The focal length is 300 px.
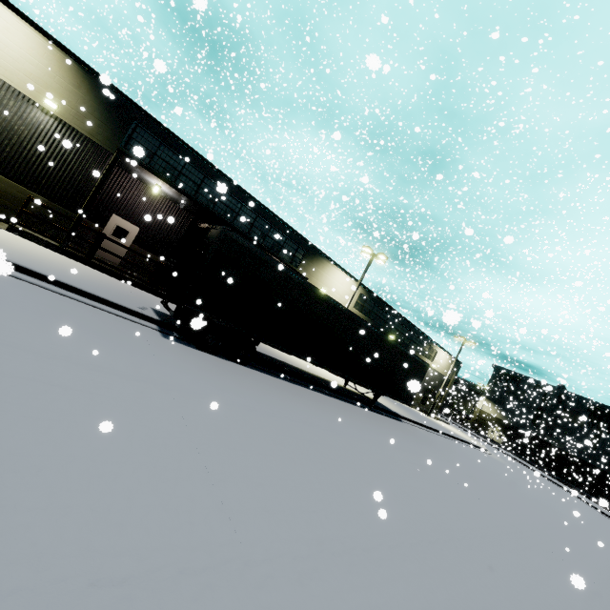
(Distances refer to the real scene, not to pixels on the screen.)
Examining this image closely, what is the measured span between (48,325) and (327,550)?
607cm

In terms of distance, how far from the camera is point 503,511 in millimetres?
9992

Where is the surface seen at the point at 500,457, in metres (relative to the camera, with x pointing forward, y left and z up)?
(34.69, -22.28, -17.29)

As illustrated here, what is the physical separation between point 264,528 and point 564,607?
242 inches

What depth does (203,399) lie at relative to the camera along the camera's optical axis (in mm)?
6098

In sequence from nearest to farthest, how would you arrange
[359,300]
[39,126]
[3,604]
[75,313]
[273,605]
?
[3,604]
[273,605]
[75,313]
[39,126]
[359,300]

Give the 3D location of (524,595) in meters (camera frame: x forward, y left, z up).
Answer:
(5.07, -3.65, -4.82)

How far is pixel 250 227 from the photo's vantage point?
20000 millimetres

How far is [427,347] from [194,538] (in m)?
35.9

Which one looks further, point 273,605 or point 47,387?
point 47,387

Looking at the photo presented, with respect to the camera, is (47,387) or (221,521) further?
(47,387)

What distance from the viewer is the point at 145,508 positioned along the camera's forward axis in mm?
2848

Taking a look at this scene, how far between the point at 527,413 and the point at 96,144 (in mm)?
80267

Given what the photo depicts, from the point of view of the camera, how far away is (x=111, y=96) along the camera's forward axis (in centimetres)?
1073

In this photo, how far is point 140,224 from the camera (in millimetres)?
18094

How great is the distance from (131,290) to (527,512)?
1811 cm

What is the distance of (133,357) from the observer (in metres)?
6.36

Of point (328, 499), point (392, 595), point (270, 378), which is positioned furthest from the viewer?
point (270, 378)

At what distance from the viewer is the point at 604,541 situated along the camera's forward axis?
14.4 m

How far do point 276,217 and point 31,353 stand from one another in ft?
57.6

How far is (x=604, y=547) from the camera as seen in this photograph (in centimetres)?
1298

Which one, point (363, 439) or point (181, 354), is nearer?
point (181, 354)

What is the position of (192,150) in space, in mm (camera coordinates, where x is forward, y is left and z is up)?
(16812, 6226, 8538)
